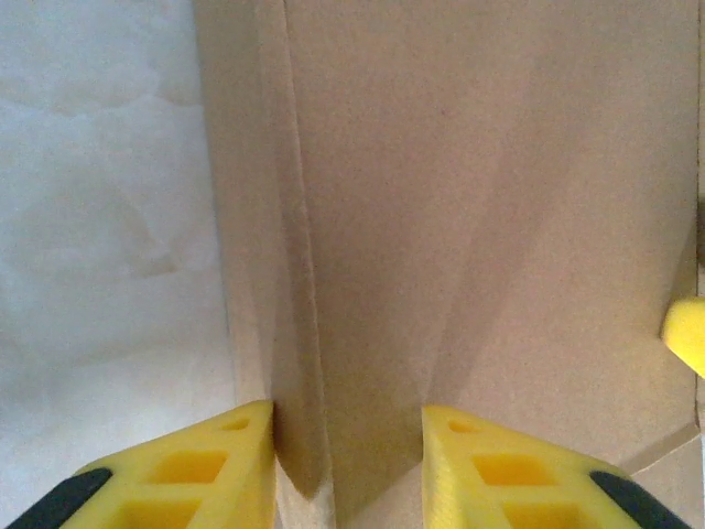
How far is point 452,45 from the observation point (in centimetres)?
10.4

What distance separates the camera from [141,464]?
67 millimetres

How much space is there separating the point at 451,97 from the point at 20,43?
0.099 meters

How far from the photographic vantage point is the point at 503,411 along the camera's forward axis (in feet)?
0.393

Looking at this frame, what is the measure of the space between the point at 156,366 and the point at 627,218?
0.154m

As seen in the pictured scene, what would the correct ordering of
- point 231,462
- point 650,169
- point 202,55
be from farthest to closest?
point 650,169, point 202,55, point 231,462

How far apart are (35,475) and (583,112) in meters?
0.177

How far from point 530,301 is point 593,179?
0.046 meters

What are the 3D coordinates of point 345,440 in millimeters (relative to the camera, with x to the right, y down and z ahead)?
(0, 36, 92)

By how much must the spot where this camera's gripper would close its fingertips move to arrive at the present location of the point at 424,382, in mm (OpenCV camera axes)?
(18, -7, 10)

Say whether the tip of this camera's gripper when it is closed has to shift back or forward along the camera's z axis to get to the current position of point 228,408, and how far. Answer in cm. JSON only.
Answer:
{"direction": "forward", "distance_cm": 2.9}

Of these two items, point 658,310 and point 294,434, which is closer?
point 294,434

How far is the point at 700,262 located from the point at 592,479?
0.499 ft

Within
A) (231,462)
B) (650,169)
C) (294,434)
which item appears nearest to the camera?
(231,462)

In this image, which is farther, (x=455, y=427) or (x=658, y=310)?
(x=658, y=310)

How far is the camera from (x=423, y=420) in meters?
0.089

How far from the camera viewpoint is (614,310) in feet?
0.476

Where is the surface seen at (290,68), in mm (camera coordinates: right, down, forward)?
(-11, -39, 85)

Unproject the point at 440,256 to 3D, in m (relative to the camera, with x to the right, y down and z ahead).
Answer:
(0.023, -0.003, 0.105)

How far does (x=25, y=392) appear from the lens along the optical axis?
100mm

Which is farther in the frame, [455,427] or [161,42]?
[161,42]

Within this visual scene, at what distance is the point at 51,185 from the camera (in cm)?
10.0

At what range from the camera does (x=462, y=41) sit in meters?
0.105

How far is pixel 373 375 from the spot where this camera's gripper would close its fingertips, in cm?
1.2

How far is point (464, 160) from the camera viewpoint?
10.7cm

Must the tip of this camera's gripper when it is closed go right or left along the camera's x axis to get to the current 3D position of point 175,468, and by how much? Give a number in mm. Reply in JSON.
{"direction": "left", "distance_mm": 29}
